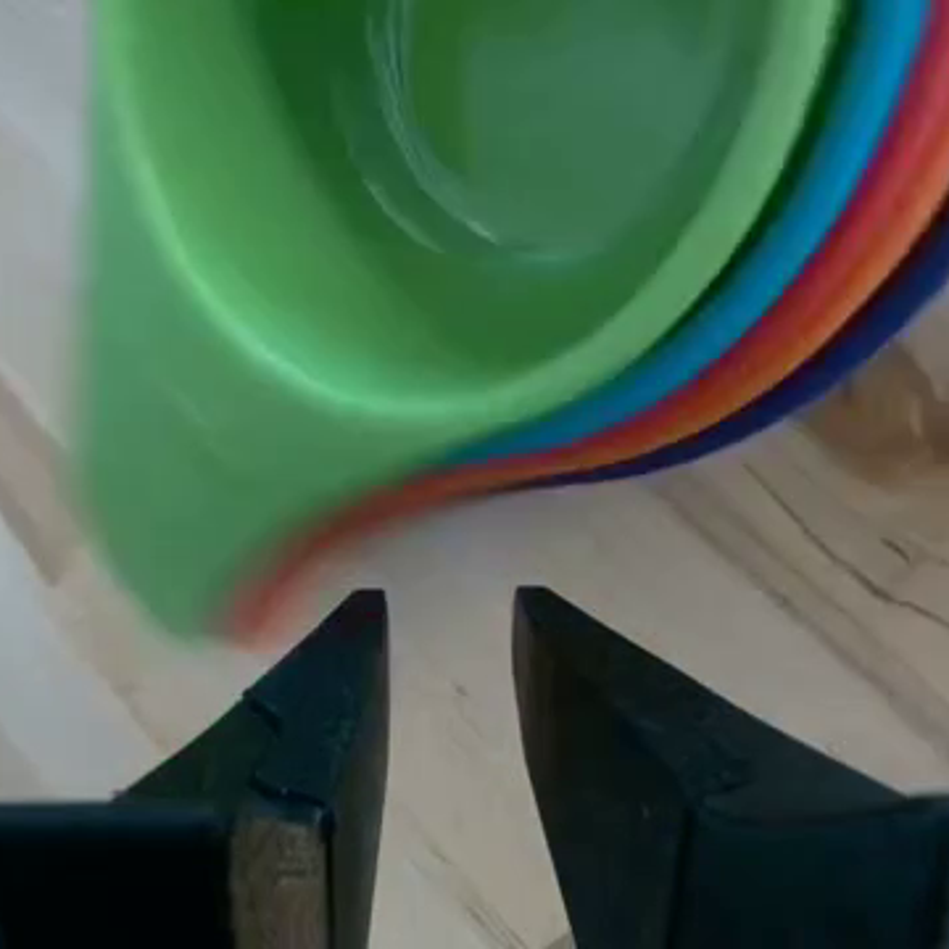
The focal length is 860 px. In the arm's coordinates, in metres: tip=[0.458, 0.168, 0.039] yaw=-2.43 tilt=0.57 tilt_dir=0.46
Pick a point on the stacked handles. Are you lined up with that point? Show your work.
Stacked handles: at (188, 539)
Going straight down, the gripper lands at: (568, 543)
Error right in the image ≈ -0.080 m
Error up in the image ≈ -0.010 m
Image right, in the arm's axes = (cos(yaw), sin(yaw)) = (cos(-2.43), sin(-2.43)) = (-0.757, -0.653)
Image up, in the arm's axes = (-sin(yaw), cos(yaw)) = (0.653, -0.757)
Move = error right × image right + error up × image up = -0.080 × (-0.757, -0.653) + (-0.010) × (0.653, -0.757) = (0.054, 0.060) m
Goal = tip + move = (0.458, 0.168) + (0.054, 0.060) = (0.512, 0.228) m
Distance to move = √(0.054² + 0.060²) = 0.081 m
Lined up (within 0.02 m)? 0.081 ≥ 0.02, so no
